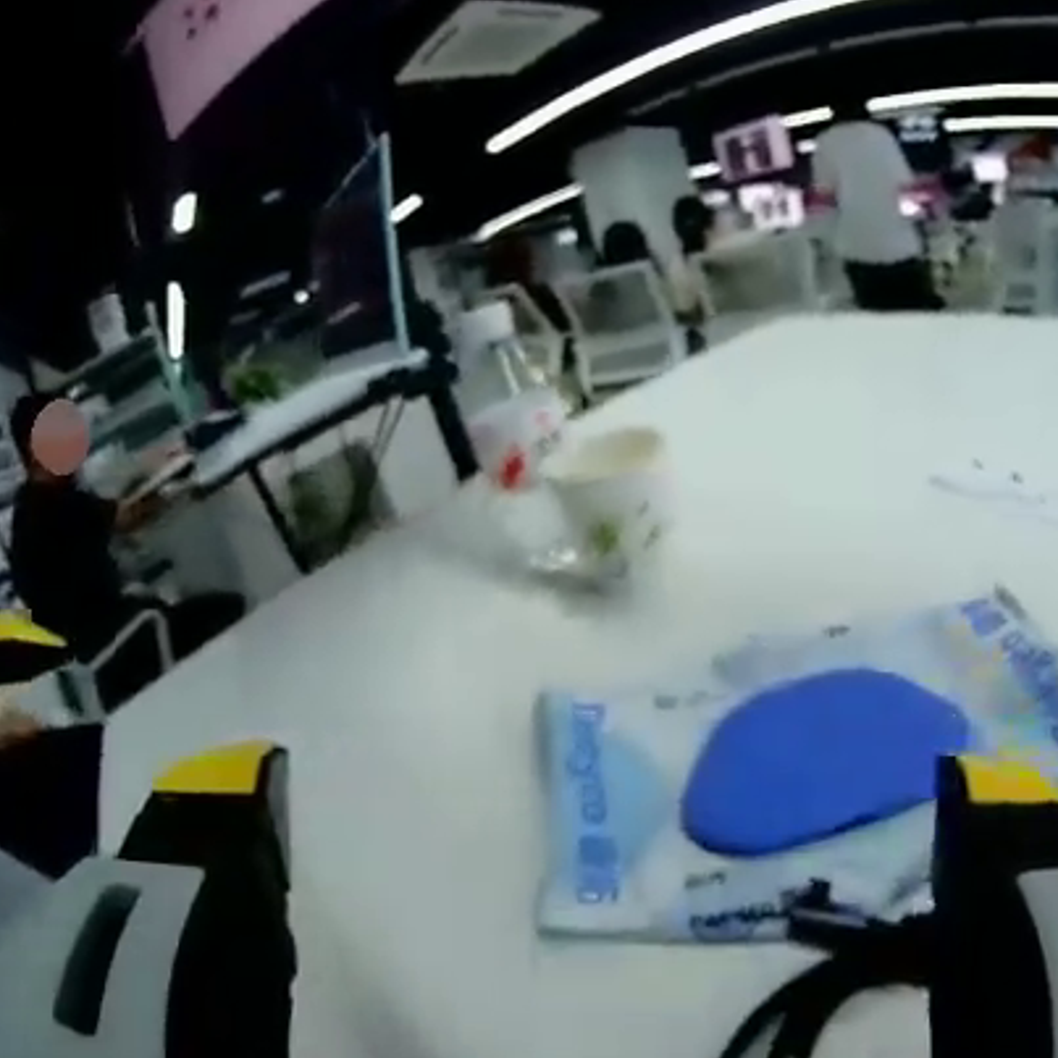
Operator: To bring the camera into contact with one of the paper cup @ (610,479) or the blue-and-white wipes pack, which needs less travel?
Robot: the blue-and-white wipes pack
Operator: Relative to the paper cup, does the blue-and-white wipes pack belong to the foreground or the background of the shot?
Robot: the foreground
